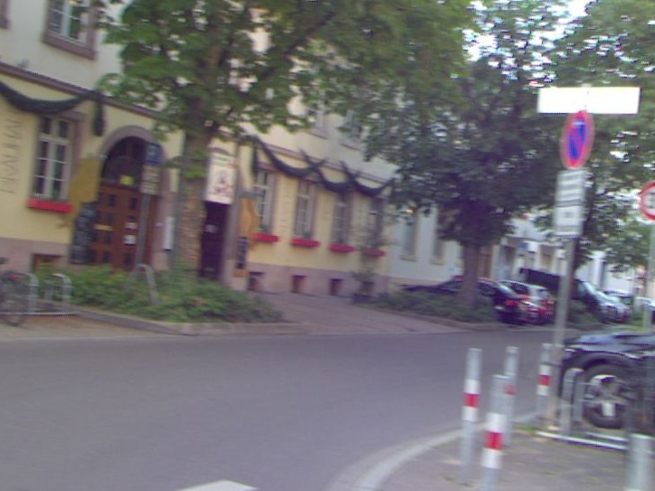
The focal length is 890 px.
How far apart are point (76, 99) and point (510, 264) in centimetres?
3113

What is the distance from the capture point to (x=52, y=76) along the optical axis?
826 inches

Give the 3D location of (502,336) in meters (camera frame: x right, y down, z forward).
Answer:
(5.13, 2.58, 25.64)

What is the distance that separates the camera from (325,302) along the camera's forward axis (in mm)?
28177

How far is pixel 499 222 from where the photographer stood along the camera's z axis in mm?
27365

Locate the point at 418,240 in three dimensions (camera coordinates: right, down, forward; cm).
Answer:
(386, -22, 3737)

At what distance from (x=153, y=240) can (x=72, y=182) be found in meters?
3.38

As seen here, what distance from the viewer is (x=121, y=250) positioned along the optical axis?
77.1 feet

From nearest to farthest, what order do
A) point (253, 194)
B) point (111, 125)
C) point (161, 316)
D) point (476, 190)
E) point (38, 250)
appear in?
point (161, 316)
point (38, 250)
point (111, 125)
point (476, 190)
point (253, 194)

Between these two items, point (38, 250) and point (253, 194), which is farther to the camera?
point (253, 194)

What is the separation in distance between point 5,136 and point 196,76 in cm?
625

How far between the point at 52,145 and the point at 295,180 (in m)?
9.61

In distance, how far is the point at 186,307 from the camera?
16118mm

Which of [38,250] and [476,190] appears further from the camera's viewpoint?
[476,190]

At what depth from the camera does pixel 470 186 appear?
26208mm

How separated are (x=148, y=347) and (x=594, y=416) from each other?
6628mm

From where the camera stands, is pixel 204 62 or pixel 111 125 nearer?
pixel 204 62

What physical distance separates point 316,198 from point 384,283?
610 centimetres

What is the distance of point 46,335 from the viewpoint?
44.2 feet

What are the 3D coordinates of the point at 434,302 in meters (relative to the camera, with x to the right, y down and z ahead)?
(3.36, 1.71, 27.43)

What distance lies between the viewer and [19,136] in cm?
2034

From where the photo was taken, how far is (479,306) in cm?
2793

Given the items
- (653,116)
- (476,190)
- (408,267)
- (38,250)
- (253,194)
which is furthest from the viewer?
(408,267)
